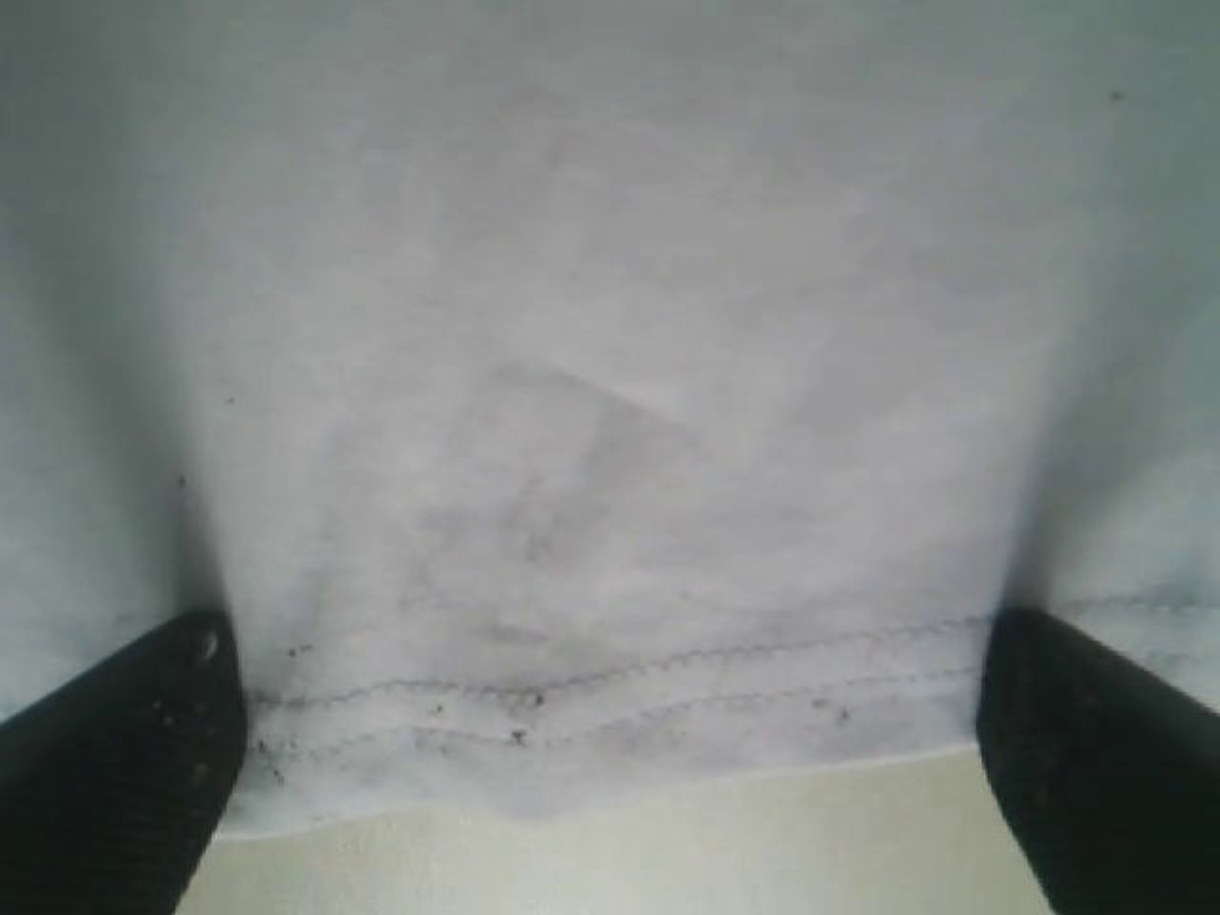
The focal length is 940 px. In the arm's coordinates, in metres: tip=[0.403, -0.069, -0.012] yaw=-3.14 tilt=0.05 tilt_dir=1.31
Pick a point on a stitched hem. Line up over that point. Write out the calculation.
Stitched hem: at (610, 708)
Going straight down, the gripper lands at: (618, 682)
Offset right in the image ≈ -0.001 m
Offset up in the image ≈ -0.004 m
Image right, in the arm's axes = (cos(yaw), sin(yaw)) = (cos(-3.14), sin(-3.14)) = (-1.000, -0.002)
Image up, in the arm's axes = (-sin(yaw), cos(yaw)) = (0.002, -1.000)
Move = offset right * image right + offset up * image up = -0.001 * (-1.000, -0.002) + (-0.004) * (0.002, -1.000) = (0.001, 0.004) m
Target = tip + move = (0.403, -0.069) + (0.001, 0.004) = (0.404, -0.065) m
Length of the move = sqrt(0.001^2 + 0.004^2) = 0.004 m
Lined up already (within 0.02 m)? 0.004 < 0.02, so yes
